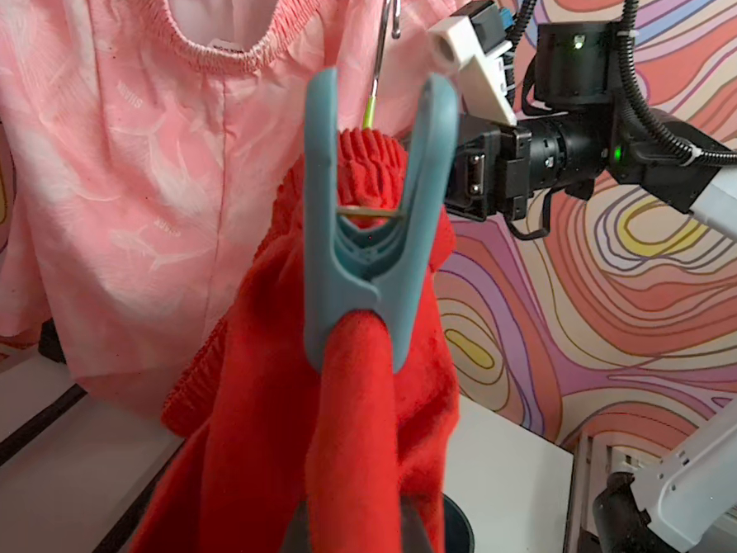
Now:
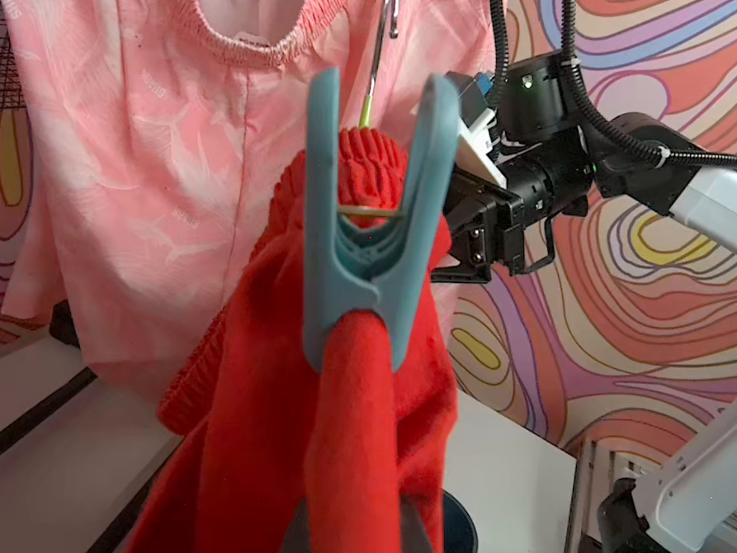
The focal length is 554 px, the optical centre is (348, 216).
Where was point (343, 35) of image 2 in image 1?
[318, 39]
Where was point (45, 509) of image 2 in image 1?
[36, 528]
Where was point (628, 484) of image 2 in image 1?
[625, 478]
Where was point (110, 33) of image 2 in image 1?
[84, 46]
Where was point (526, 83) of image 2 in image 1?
moved
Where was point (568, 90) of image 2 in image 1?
moved
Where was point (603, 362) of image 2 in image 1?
[596, 356]
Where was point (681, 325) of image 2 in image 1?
[671, 316]
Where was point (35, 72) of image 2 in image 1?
[9, 86]
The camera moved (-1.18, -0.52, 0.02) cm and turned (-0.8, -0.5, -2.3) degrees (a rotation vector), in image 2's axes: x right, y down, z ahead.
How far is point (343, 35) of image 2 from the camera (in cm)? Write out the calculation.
Match in image 1: (318, 39)
Lens distortion: small, but non-square pixels can throw off triangulation
Estimated depth ≈ 45.1 cm
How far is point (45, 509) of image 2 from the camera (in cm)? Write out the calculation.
Match in image 1: (36, 528)
Lens distortion: small, but non-square pixels can throw off triangulation
Estimated depth ≈ 55.3 cm
